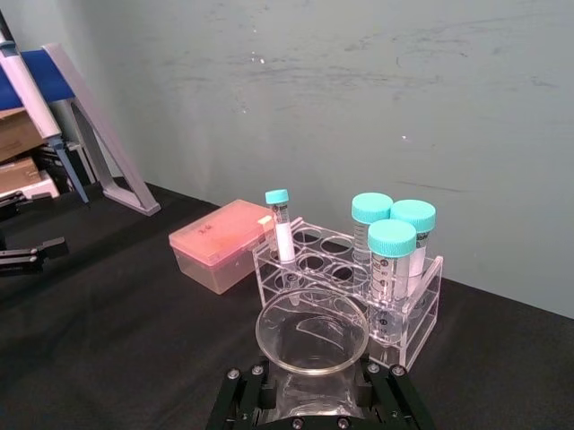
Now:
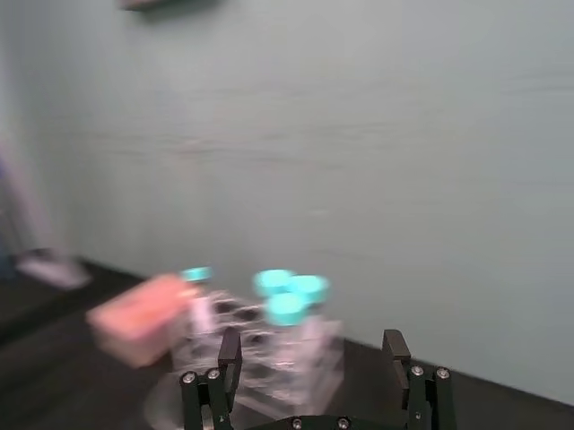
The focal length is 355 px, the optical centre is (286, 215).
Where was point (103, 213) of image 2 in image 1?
[177, 142]
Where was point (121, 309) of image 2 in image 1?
[201, 233]
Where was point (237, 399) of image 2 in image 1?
[323, 332]
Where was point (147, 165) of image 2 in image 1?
[218, 88]
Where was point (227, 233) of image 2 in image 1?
[301, 161]
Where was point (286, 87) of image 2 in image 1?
out of view
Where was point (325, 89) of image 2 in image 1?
out of view
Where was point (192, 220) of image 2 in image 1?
[264, 148]
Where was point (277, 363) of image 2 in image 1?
[375, 299]
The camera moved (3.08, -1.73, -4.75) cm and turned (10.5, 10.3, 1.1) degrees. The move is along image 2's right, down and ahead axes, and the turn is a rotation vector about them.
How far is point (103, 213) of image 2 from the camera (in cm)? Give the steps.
Same point in image 1: (177, 142)
Lens distortion: small
Without the rotation = (177, 142) rotated by (-10.5, -10.3, -1.1) degrees = (104, 208)
Shift in y = 208 − 213 = -5 px, too small to triangulate
Depth ≈ 111.7 cm
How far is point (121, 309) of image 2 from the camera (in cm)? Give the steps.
Same point in image 1: (201, 233)
Lens distortion: small
Without the rotation = (201, 233) rotated by (-10.5, -10.3, -1.1) degrees = (127, 306)
Shift in x = 127 − 121 = 6 px, too small to triangulate
Depth ≈ 44.1 cm
